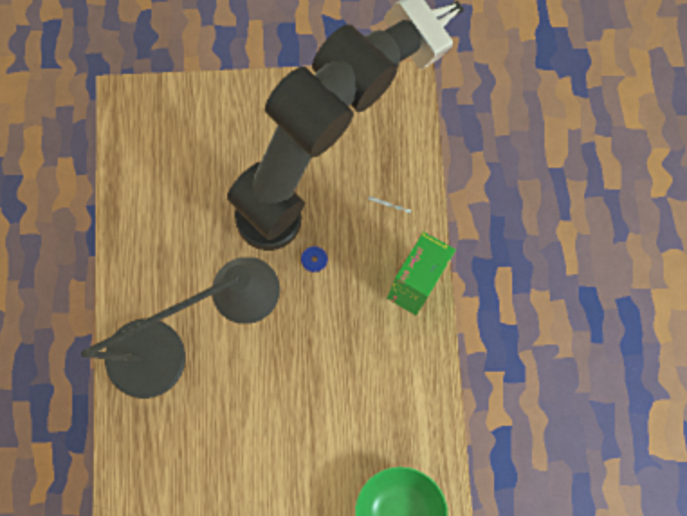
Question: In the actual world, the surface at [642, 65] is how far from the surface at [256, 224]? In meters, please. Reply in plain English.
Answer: Just about 1.42 m.

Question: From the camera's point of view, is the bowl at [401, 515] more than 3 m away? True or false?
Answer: False.

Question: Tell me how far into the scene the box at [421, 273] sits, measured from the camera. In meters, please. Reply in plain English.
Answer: Approximately 1.38 m.

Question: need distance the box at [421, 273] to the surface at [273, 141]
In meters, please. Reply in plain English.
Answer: 0.32 m or so.

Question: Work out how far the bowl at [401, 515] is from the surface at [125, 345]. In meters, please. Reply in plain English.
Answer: Estimated: 0.57 m.

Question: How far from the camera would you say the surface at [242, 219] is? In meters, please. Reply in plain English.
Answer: 1.52 m.

